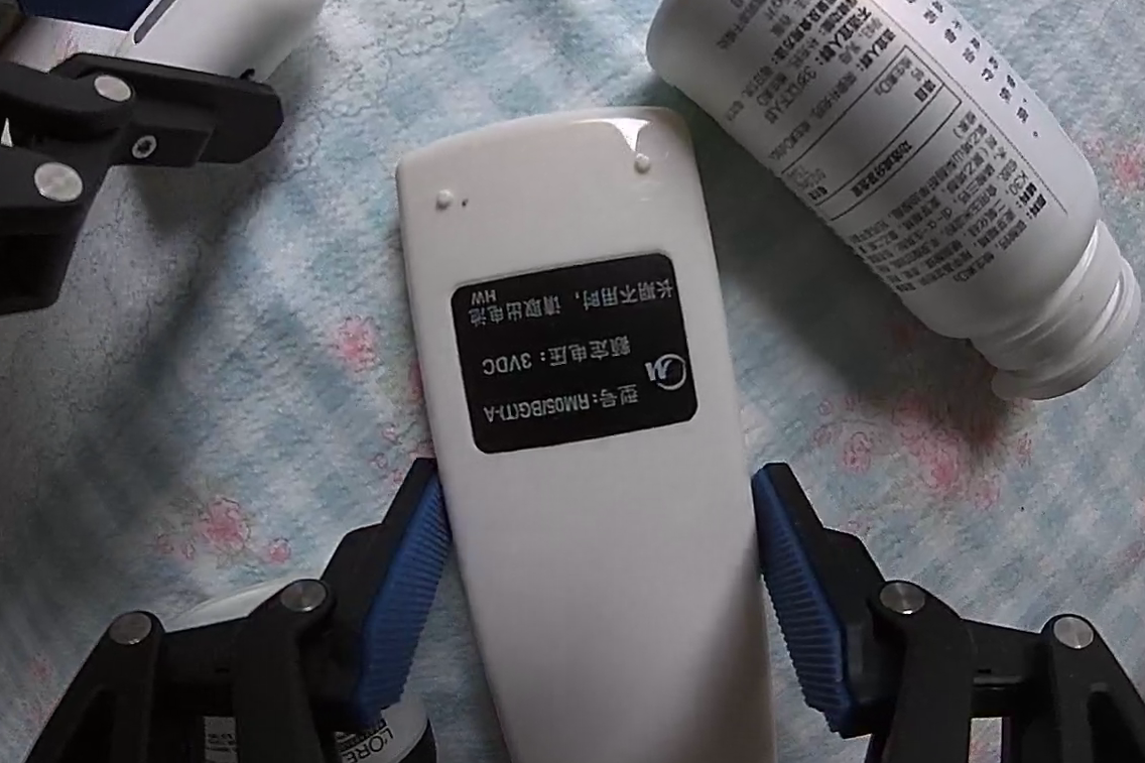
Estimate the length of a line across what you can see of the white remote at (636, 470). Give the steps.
Actual size ≈ 5.3 cm
Endpoints: (447, 501), (743, 454)
Apparent size = √((743 - 447)² + (501 - 454)²) = 300 px
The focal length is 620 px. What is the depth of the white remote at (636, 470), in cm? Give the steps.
Distance from the camera = focal length × actual size / apparent size = 620 × 5.3 / 300 = 11.0 cm
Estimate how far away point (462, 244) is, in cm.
10.7
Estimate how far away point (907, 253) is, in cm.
9.5
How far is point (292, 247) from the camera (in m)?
0.124
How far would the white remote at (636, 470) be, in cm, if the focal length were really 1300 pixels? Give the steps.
Distance from the camera = focal length × actual size / apparent size = 1300 × 5.3 / 300 = 23.0 cm
